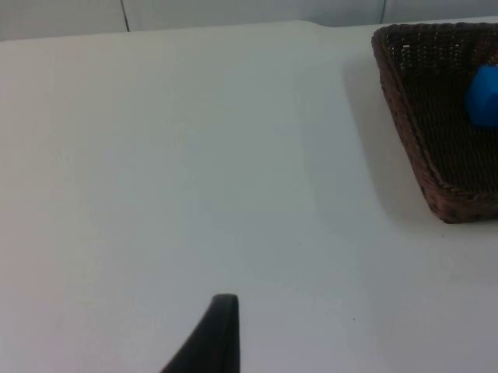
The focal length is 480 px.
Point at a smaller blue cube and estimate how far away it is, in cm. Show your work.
Pixel: (481, 99)
Opposite edges: (481, 67), (481, 125)
Apparent size = 125 - 67 = 58 px
Physical size: about 6.7 cm
Distance = focal length * physical size / apparent size = 480 * 6.7 / 58 = 55.4 cm
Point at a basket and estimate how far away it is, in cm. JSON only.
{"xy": [429, 62], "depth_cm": 62.7}
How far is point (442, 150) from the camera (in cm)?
54.6
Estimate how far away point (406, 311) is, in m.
0.43
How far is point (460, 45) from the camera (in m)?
0.62
